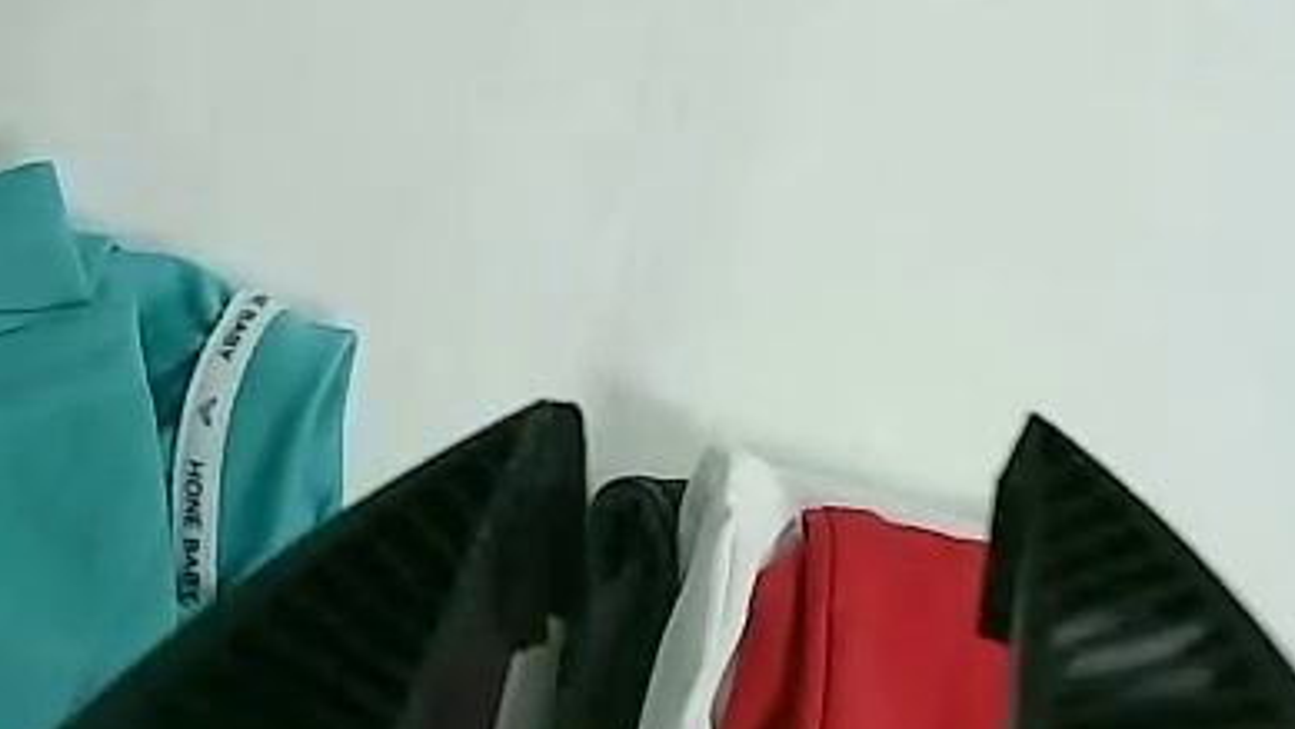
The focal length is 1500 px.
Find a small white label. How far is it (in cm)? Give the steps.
Pixel: (204, 424)
Endpoints: (177, 592), (245, 294)
Size in the image = √((245 - 177)² + (592 - 294)²) = 306 px
Physical size ≈ 6.0 cm
Depth = focal length · physical size / size in the image = 1500 · 6.0 / 306 = 29.4 cm
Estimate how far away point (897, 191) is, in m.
0.39
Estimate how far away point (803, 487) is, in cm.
35.1
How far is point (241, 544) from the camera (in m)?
0.29
